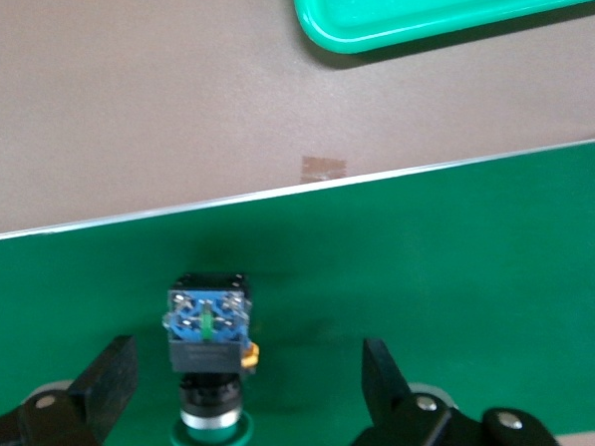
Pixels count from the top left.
Align with the green-capped button at [208, 341]: left or right?
Answer: left
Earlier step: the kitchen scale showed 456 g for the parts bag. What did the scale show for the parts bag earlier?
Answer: 456 g
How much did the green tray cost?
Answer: The photo can't tell me what the tray cost.
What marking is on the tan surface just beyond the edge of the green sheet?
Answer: A small brown tape-like patch
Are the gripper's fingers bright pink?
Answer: No, they are black.
